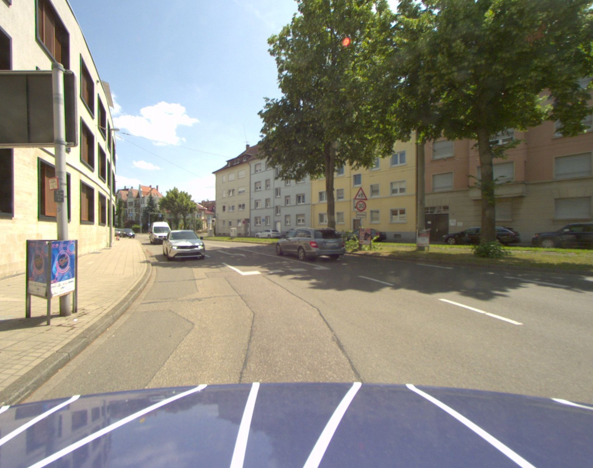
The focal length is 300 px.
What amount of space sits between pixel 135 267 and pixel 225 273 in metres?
3.89

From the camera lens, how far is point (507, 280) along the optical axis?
8822mm

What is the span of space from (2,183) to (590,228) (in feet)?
97.8

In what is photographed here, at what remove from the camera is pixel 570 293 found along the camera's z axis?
7427 millimetres

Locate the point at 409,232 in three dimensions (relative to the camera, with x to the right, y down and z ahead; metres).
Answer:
(11.26, -0.20, 33.00)

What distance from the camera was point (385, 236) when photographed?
101ft

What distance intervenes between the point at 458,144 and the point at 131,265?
96.8 ft

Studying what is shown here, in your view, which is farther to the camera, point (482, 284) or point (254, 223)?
point (254, 223)

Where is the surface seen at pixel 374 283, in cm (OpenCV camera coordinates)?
(200, 134, 849)

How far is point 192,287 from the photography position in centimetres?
818

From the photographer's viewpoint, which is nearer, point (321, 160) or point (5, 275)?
point (5, 275)

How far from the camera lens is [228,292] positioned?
302 inches

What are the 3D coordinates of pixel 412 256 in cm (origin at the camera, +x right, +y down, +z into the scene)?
(467, 94, 1333)

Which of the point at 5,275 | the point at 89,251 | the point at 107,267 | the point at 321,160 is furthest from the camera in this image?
the point at 321,160

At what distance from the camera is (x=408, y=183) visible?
33.0 m

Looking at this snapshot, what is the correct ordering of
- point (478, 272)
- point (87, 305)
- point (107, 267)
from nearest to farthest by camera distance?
point (87, 305) < point (478, 272) < point (107, 267)

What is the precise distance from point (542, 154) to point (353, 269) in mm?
23215

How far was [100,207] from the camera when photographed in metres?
18.3

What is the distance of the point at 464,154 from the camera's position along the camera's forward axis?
29.4 meters

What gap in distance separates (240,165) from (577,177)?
44.3 meters

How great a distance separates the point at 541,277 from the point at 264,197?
4319cm

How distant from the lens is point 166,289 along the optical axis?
7914 millimetres

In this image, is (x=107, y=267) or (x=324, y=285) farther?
(x=107, y=267)
